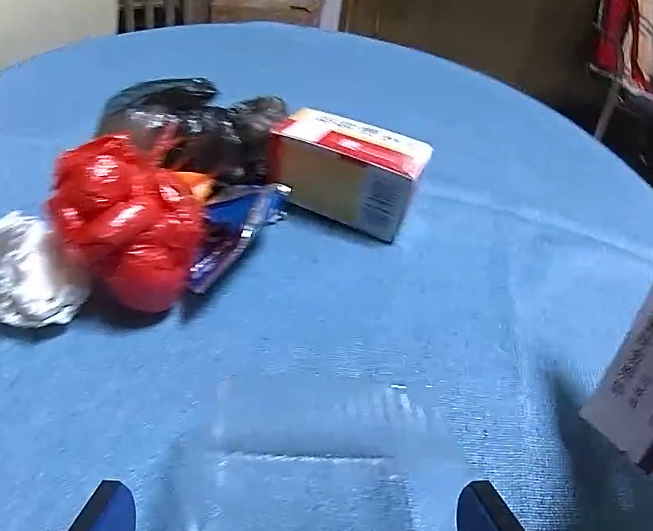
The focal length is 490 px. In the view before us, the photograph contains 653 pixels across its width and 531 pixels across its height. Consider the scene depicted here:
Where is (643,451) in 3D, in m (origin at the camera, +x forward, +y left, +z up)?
(0.152, -0.128, -0.066)

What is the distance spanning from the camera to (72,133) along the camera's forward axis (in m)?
0.35

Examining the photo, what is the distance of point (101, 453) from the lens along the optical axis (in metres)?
0.16

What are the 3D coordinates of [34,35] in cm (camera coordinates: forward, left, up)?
(60.8, 44.1, 39.0)

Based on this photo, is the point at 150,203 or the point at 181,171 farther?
the point at 181,171

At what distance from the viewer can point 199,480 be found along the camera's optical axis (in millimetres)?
160

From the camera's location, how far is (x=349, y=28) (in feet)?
7.78

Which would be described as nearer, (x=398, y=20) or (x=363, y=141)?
(x=363, y=141)

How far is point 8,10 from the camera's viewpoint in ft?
1.75

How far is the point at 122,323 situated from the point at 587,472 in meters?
0.23

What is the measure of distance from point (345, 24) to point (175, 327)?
2.52 m

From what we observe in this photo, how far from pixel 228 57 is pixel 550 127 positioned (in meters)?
0.37

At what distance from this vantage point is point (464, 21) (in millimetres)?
2297

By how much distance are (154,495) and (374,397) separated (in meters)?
0.10

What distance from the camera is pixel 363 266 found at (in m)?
0.26

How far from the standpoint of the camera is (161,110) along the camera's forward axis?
0.27 meters

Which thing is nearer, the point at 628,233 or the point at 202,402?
the point at 202,402

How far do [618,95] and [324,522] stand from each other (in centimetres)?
225.9

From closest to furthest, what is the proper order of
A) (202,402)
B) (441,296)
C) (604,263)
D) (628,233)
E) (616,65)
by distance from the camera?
(202,402) < (441,296) < (604,263) < (628,233) < (616,65)

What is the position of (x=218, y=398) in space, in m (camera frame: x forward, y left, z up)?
(0.188, 0.044, -0.053)

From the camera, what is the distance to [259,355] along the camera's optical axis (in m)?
0.21

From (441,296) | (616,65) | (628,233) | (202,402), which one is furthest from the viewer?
(616,65)

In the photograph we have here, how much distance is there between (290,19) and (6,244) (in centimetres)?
208.7
